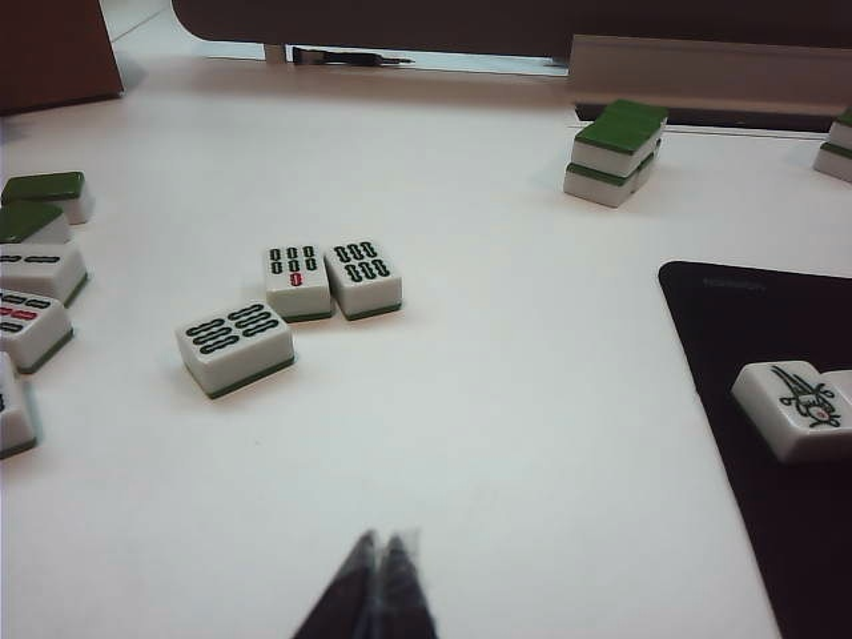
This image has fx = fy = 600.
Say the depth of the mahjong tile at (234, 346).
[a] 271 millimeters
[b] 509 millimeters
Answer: [a] 271 millimeters
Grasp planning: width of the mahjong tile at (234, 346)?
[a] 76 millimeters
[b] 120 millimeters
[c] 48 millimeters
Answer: [c] 48 millimeters
